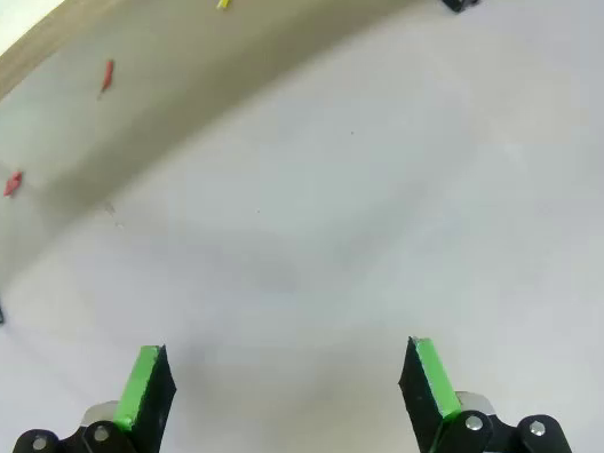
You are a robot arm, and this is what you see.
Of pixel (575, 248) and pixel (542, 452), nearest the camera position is pixel (542, 452).
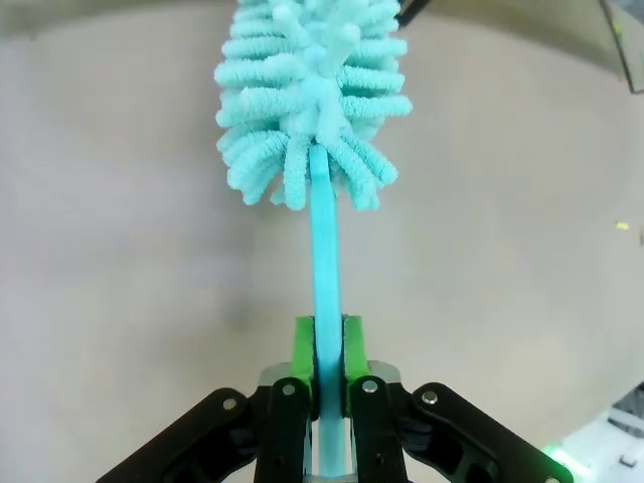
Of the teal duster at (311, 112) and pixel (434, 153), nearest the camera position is the teal duster at (311, 112).
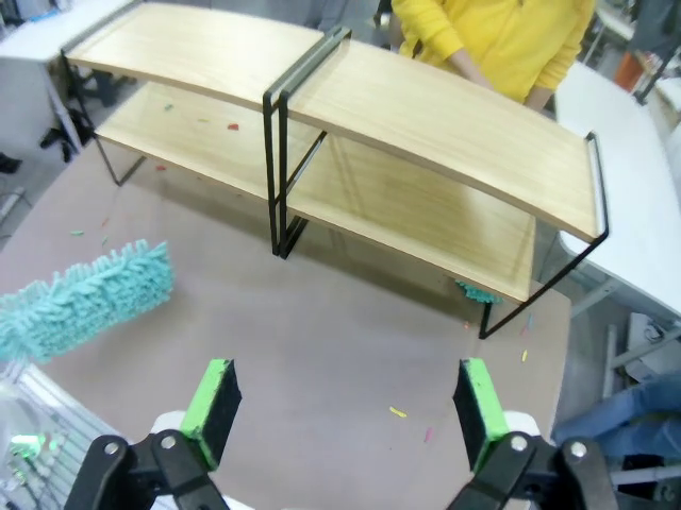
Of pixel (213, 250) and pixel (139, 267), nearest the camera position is pixel (139, 267).
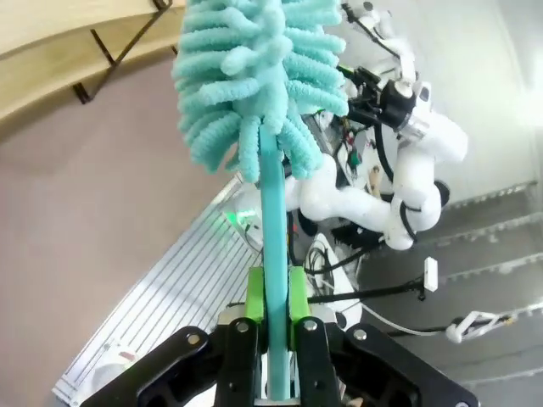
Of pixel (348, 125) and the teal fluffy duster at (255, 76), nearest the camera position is the teal fluffy duster at (255, 76).
